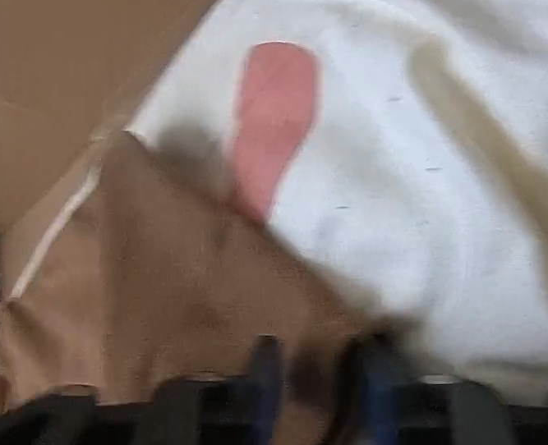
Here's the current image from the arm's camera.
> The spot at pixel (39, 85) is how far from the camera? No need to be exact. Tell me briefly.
Maybe 377 mm.
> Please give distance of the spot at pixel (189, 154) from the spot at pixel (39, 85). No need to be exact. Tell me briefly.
Just about 186 mm.
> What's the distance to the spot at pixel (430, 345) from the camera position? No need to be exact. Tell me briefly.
Approximately 128 mm.
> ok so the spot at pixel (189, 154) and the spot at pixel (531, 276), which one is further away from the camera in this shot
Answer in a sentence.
It would be the spot at pixel (189, 154).
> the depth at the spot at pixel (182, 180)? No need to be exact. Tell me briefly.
212 mm.
